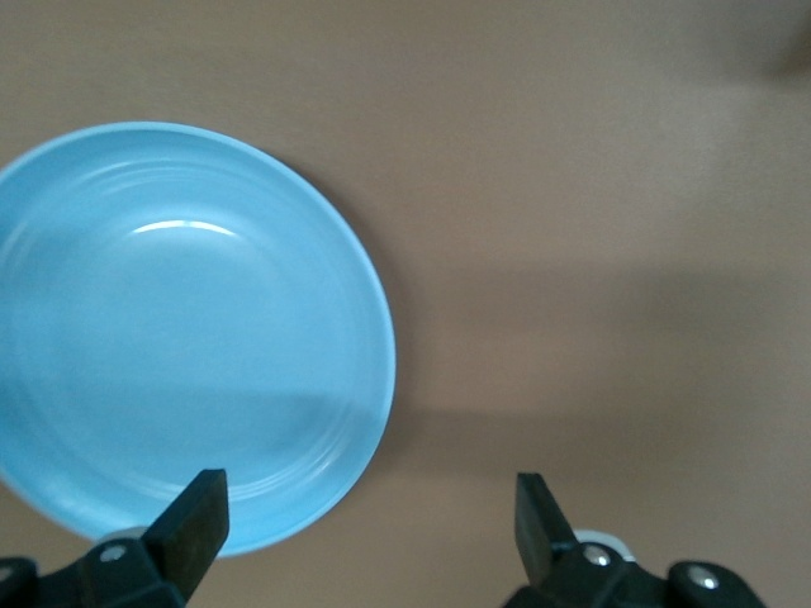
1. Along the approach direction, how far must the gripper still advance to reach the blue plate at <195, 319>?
7.5 cm
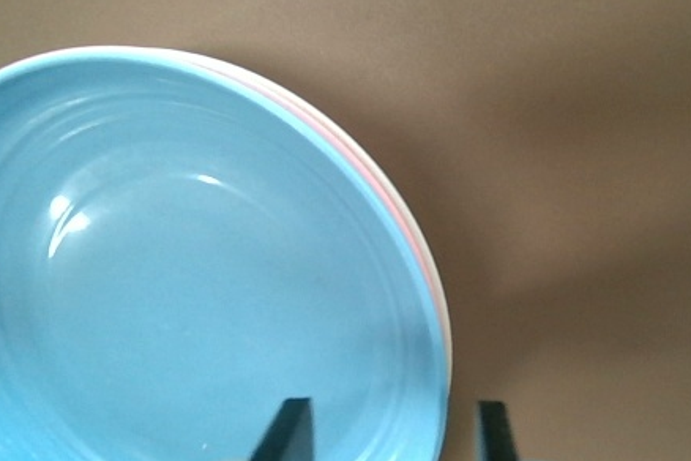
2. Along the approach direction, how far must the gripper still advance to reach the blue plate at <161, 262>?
6.5 cm
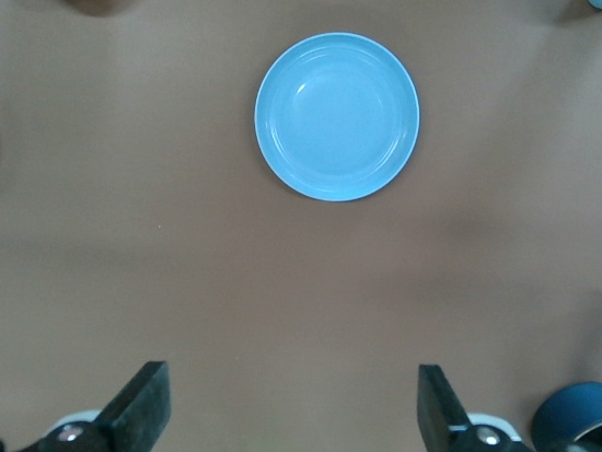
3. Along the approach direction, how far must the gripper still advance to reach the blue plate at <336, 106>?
38.3 cm
